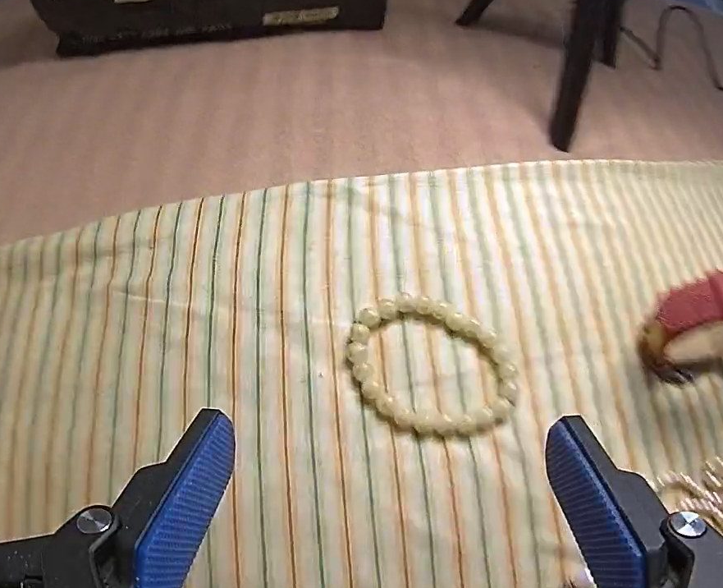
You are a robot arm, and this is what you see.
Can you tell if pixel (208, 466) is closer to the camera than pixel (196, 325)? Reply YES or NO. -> YES.
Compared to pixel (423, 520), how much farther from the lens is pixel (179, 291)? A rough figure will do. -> Approx. 37 millimetres.
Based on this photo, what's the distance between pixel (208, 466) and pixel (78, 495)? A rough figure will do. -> Approx. 96 millimetres.
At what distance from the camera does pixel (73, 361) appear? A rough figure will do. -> Approx. 176 millimetres.
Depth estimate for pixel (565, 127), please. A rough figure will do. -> Approx. 258 millimetres.
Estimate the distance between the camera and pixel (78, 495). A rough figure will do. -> Approx. 151 millimetres.
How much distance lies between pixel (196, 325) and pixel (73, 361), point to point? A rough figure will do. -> Approx. 54 millimetres.
